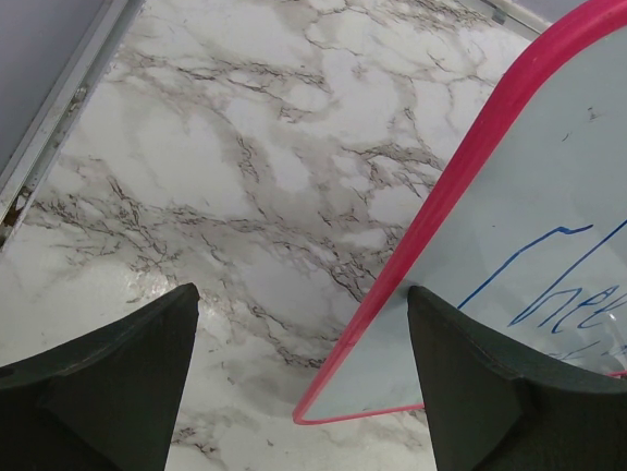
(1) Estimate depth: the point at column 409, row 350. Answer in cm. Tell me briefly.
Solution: It's 20 cm away.
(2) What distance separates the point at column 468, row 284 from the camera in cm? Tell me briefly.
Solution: It's 15 cm away.
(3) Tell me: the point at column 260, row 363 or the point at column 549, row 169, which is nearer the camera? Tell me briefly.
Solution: The point at column 549, row 169 is nearer.
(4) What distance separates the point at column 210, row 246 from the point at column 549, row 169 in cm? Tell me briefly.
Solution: About 27 cm apart.
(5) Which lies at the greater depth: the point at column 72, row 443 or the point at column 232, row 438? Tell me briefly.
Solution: My answer is the point at column 232, row 438.
